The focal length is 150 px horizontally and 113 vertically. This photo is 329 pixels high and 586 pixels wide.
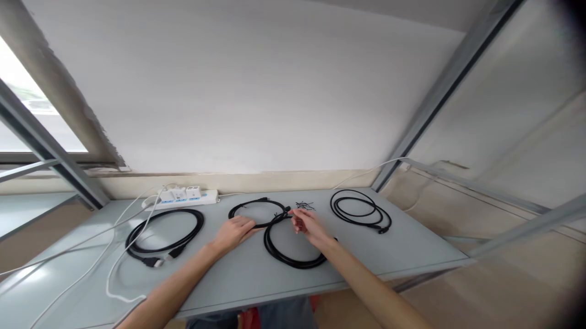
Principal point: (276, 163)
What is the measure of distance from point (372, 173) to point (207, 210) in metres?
0.723

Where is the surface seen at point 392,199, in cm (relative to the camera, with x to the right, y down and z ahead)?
(62.6, 25.4, 78.1)

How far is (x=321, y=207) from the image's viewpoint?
55.3cm

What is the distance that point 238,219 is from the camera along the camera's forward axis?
0.384m

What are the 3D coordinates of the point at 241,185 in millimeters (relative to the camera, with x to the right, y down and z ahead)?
(-145, 118, 611)

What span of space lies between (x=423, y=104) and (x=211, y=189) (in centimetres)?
88.3

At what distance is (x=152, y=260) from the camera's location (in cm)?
34.6

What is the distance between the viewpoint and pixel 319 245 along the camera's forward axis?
1.142 feet

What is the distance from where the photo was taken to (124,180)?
533 mm

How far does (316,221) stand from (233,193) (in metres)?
0.384

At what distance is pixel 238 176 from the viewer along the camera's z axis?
583mm

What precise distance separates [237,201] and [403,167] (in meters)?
0.800

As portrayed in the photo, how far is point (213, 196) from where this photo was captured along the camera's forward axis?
551 mm

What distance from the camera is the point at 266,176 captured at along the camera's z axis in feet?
1.981

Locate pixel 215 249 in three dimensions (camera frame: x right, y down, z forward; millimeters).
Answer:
(-141, 264, 338)

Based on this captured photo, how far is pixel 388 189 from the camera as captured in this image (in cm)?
77.6

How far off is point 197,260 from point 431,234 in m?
0.688
